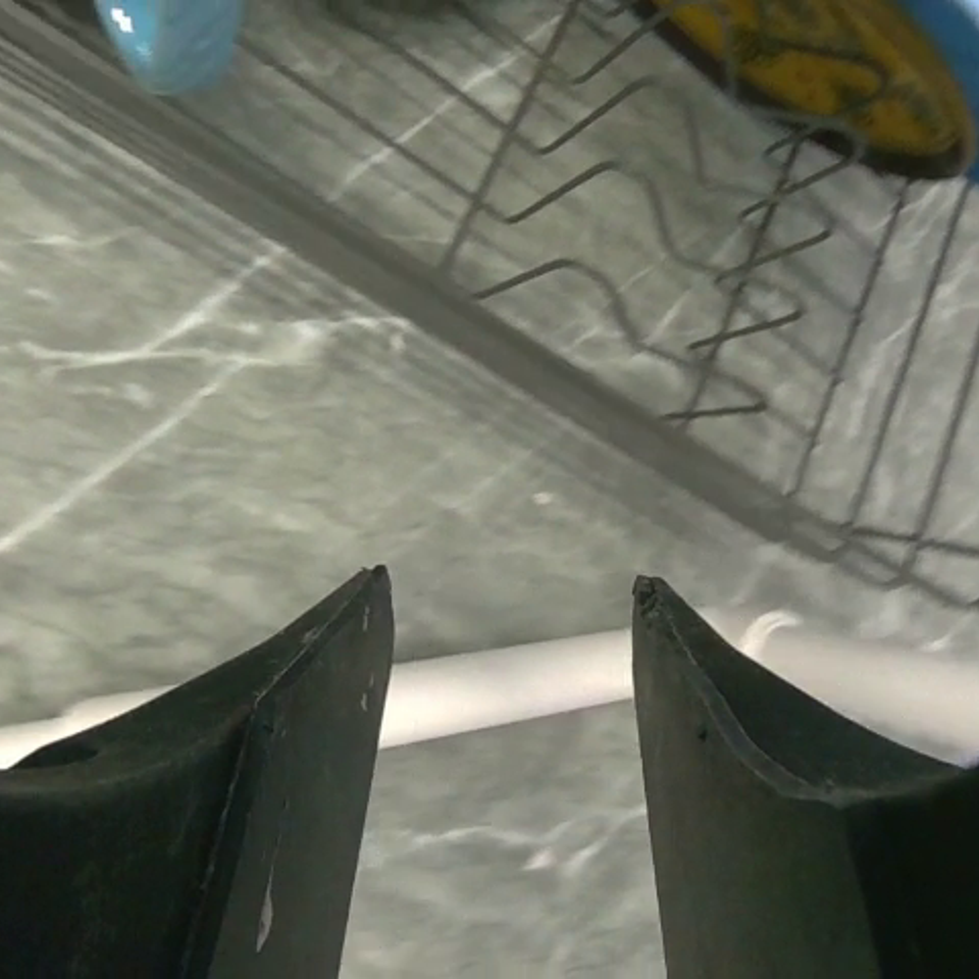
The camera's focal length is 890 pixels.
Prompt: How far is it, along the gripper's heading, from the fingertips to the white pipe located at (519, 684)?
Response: Looks like 5.9 centimetres.

